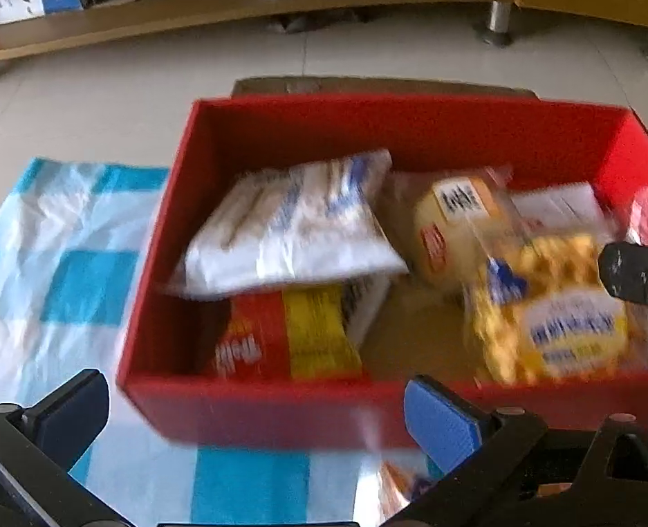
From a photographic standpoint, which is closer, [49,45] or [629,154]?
[629,154]

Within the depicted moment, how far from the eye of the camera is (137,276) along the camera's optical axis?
0.295m

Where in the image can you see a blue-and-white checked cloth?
(39, 279)

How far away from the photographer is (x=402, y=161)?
0.318 meters

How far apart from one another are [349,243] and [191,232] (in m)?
0.093

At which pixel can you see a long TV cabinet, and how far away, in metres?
[191, 16], 0.753 metres

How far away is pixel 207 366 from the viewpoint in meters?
0.250

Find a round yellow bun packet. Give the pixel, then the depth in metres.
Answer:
(458,224), 0.255 metres

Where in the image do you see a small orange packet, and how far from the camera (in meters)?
[400,487], 0.208 meters

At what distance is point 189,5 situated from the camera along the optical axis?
0.766 m

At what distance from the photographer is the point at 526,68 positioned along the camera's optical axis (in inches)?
32.64

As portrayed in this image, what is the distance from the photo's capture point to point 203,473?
226 mm

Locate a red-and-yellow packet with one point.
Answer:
(289,335)

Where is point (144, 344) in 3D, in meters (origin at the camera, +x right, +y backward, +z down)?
(-0.072, -0.199, 0.033)

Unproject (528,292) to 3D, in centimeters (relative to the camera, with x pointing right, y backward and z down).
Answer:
(9.1, -21.8, 1.3)

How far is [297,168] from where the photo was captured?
1.006 feet

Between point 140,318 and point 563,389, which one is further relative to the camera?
point 140,318

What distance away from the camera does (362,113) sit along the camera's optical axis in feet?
0.967

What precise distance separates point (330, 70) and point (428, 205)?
2.053 feet

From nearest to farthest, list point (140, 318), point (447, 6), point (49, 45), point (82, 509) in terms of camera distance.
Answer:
point (82, 509) < point (140, 318) < point (49, 45) < point (447, 6)

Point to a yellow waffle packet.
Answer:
(552, 321)

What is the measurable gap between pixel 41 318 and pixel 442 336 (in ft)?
0.751

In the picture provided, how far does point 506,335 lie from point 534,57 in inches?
31.96
